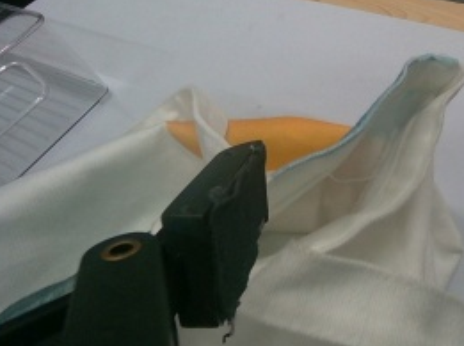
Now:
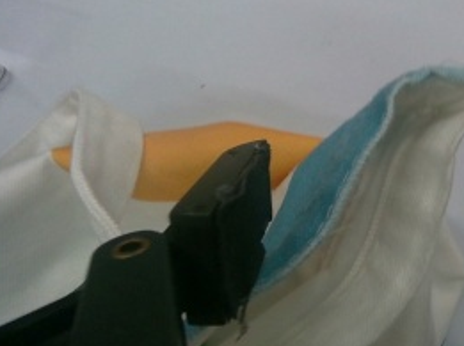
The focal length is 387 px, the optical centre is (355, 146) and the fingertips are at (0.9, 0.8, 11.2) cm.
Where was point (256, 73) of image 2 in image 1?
[303, 98]
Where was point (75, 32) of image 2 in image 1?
[163, 65]
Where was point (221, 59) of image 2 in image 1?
[276, 88]
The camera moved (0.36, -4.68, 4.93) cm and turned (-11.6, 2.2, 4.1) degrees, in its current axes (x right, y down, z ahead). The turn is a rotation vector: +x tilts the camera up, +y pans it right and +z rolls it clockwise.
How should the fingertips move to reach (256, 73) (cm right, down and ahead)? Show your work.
Same point in image 1: (303, 98)
Lens distortion: small
Corrected for the turn = (303, 98) rotated by (11.6, -2.2, -4.1) degrees = (279, 19)
Disparity in y = 19 - 73 = -54 px
Pixels from centre = 19 - 146 = -127 px
Depth = (focal length * move down - pixels from centre * move ahead) / disparity = (387 * (-4.68) - (-127) * 4.93) / (-54) = (-1811.16 - (-626.11)) / (-54) = -1185.05 / (-54) = 21.9 cm
Right of the camera = (x - centre x) * depth / focal length = (256 - 355) * 21.9 / 387 = -5.6 cm
Down from the camera = (y - centre y) * depth / focal length = (73 - 146) * 21.9 / 387 = -4.1 cm
From the fingertips = (right, down, depth) - fingertips = (-5.6, -4.1, 21.9) - (0.9, 0.8, 11.2) = (-6.5, -4.9, 10.7) cm
Between the fingers? no
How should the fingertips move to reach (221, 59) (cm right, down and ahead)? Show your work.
Same point in image 1: (276, 88)
Lens distortion: small
Corrected for the turn = (276, 88) rotated by (11.6, -2.2, -4.1) degrees = (249, 10)
Disparity in y = 10 - 59 = -49 px
Pixels from centre = 10 - 146 = -136 px
Depth = (focal length * move down - pixels from centre * move ahead) / disparity = (387 * (-4.68) - (-136) * 4.93) / (-49) = (-1811.16 - (-670.48)) / (-49) = -1140.68 / (-49) = 23.3 cm
Right of the camera = (x - centre x) * depth / focal length = (221 - 355) * 23.3 / 387 = -8.1 cm
Down from the camera = (y - centre y) * depth / focal length = (59 - 146) * 23.3 / 387 = -5.2 cm
From the fingertips = (right, down, depth) - fingertips = (-8.1, -5.2, 23.3) - (0.9, 0.8, 11.2) = (-9.0, -6.0, 12.1) cm
Between the fingers? no
